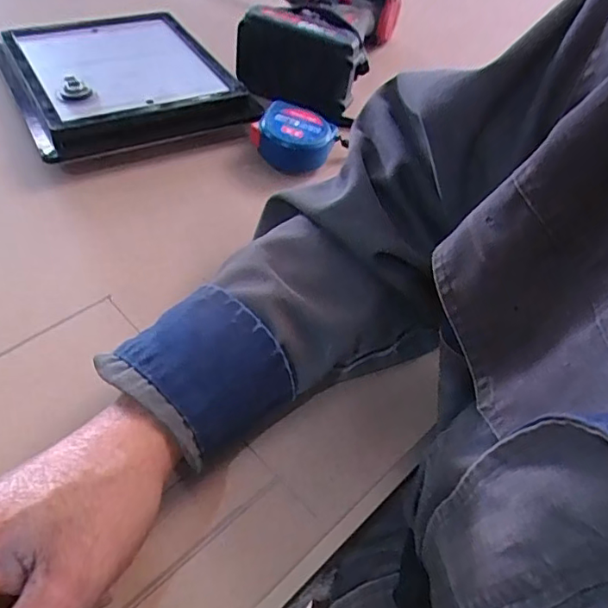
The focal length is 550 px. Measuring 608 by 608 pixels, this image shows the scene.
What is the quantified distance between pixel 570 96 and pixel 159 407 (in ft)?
0.825

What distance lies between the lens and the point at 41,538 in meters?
0.211

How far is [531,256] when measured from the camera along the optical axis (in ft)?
0.846

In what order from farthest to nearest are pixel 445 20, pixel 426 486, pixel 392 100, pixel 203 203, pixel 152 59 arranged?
pixel 445 20 > pixel 152 59 > pixel 203 203 > pixel 392 100 > pixel 426 486

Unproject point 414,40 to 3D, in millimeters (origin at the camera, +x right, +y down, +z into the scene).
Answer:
(227, -541, 1146)

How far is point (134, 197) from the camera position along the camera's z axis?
444 mm

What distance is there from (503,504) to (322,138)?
1.137 feet

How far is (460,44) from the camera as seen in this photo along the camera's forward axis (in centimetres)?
128.7

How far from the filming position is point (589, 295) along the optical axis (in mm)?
246

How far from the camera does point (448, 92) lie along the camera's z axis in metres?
0.298

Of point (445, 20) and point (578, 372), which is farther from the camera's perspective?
point (445, 20)

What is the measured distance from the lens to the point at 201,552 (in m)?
0.288

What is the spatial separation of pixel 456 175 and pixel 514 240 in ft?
0.227

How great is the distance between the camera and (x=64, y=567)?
209mm

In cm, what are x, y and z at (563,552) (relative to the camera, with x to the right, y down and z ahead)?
(9.7, 9.3, 20.2)

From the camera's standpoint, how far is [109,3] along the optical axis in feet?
1.722

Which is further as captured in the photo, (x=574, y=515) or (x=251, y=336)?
(x=251, y=336)

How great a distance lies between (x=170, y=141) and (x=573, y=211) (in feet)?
1.128

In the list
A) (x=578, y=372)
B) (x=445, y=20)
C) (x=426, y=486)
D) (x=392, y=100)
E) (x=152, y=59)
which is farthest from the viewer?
(x=445, y=20)

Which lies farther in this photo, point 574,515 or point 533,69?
point 533,69

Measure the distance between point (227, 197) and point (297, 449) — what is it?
22.9 cm

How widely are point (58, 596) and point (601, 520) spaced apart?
7.82 inches

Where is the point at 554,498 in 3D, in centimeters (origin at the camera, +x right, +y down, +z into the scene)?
(9.2, 7.1, 19.9)
